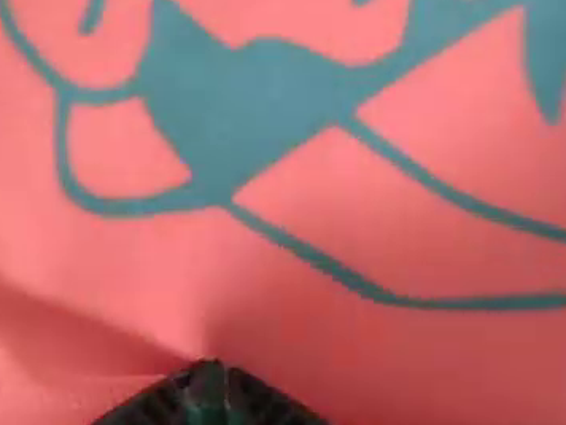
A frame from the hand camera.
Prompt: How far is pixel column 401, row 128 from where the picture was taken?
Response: 0.107 m

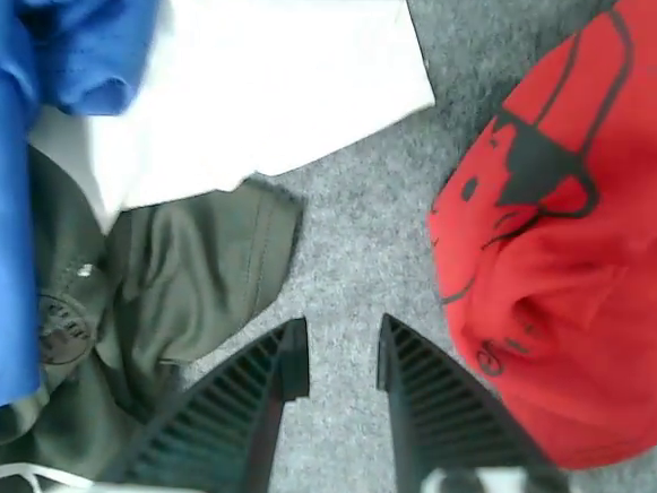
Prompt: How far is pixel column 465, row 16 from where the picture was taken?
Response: 0.214 m

